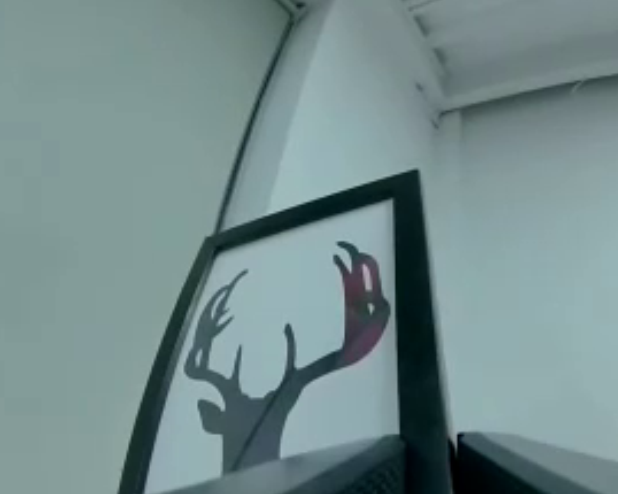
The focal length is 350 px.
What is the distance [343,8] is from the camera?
132.6 cm

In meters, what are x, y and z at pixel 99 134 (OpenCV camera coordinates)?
(-0.558, -0.286, 0.883)

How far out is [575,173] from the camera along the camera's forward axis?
130.7cm

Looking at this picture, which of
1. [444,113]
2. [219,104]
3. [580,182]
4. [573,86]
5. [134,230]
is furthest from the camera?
[444,113]

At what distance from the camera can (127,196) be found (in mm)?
927

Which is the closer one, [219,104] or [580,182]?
[219,104]

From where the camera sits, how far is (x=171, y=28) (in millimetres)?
1028

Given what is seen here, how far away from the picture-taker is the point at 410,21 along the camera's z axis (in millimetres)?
1573

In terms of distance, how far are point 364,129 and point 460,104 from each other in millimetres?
846

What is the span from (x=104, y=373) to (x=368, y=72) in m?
1.44

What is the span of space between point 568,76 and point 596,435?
1.74m

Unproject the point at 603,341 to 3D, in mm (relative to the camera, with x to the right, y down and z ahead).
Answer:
(1156, 395, 1034)

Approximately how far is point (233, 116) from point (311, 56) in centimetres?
34.9

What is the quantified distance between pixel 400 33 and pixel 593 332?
167.9cm

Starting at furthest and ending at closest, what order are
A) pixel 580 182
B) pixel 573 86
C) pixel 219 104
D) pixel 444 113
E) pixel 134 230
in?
pixel 444 113 → pixel 573 86 → pixel 580 182 → pixel 219 104 → pixel 134 230

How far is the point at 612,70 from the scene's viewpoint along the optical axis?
3.892ft

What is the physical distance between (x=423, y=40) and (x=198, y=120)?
4.395 feet

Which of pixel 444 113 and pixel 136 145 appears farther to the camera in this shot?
pixel 444 113

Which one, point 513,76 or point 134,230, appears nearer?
point 134,230

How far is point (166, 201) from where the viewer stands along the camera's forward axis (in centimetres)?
100.6

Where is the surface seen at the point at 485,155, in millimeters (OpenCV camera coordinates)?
(933, -514, 1671)

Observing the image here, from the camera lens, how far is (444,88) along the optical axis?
71.09 inches

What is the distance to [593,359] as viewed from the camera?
1.04m
